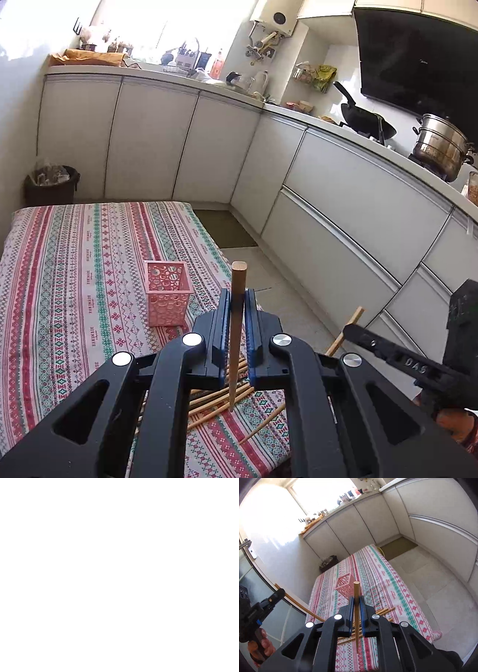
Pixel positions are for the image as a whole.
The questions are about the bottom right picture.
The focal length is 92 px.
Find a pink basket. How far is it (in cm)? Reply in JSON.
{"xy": [344, 587], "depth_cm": 35.6}
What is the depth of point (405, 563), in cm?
80.0
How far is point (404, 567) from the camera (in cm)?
77.4
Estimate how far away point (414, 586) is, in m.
0.595
